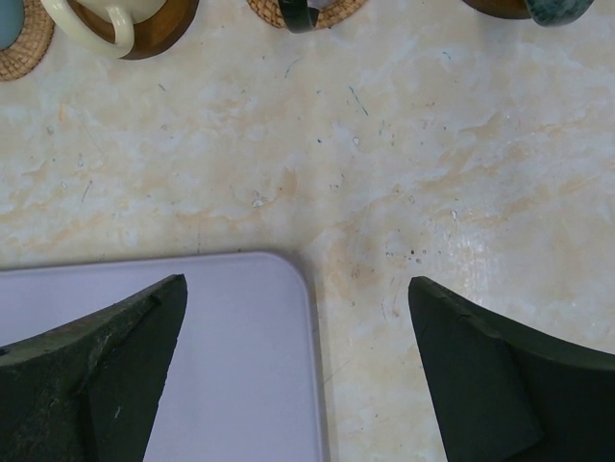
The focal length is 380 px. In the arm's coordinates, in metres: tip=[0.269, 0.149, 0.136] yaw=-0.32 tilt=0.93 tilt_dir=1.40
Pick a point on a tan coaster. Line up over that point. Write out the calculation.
Tan coaster: pixel (20, 58)
Going straight down, the gripper lands at: (334, 269)
Gap right in the picture ~ -0.255 m
Gap up in the picture ~ 0.168 m
Picture right, in the arm's axes = (cos(yaw), sin(yaw)) = (cos(-0.32), sin(-0.32)) = (0.949, -0.315)
Picture up, in the arm's axes = (-sin(yaw), cos(yaw)) = (0.315, 0.949)
Move = gap right * picture right + gap up * picture up = -0.255 * (0.949, -0.315) + 0.168 * (0.315, 0.949) = (-0.189, 0.240) m
New position = tip + move = (0.269, 0.149) + (-0.189, 0.240) = (0.080, 0.389) m
Length of the move = sqrt((-0.189)**2 + 0.240**2) = 0.305 m
Lined up before the move (within 0.02 m)? 0.305 >= 0.02, so no
